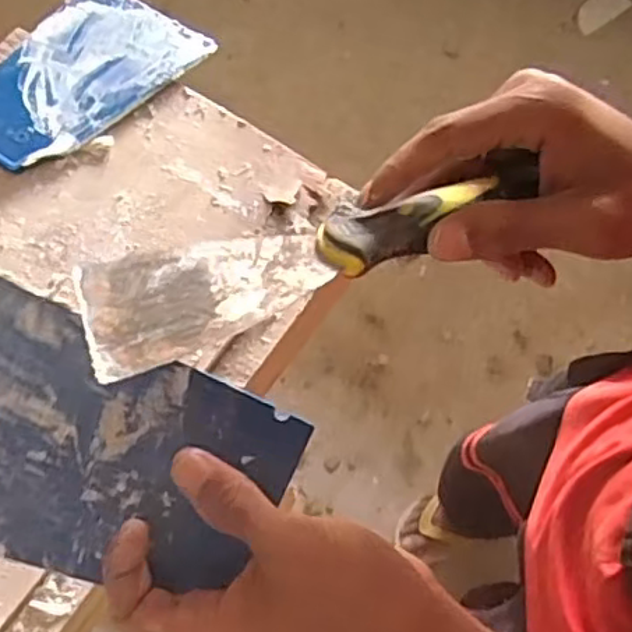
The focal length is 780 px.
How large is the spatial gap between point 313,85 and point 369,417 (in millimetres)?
739

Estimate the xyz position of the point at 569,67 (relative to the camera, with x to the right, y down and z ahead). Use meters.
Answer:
(0.582, -0.576, 1.754)

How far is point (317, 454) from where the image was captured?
4.488 feet

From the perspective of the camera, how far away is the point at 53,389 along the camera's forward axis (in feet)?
1.03

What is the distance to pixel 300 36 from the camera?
169.2cm

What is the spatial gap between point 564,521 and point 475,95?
1381 mm

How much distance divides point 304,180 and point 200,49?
120 millimetres

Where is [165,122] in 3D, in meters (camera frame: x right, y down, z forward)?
(-0.094, -0.122, 0.476)

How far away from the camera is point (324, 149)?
1.63 meters

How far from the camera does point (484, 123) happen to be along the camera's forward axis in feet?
0.92

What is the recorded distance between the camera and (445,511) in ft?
4.25

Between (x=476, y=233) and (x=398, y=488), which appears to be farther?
(x=398, y=488)

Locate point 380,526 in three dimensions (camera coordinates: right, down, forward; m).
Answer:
(0.107, 0.350, 1.353)

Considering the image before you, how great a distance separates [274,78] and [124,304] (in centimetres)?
145.7

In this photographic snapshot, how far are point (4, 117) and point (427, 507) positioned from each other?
101.8 cm

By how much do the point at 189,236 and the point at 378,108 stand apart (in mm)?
1294

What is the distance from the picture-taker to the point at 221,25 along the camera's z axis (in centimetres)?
170.9

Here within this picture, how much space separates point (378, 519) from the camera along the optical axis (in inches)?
53.22

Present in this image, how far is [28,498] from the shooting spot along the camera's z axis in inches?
12.42
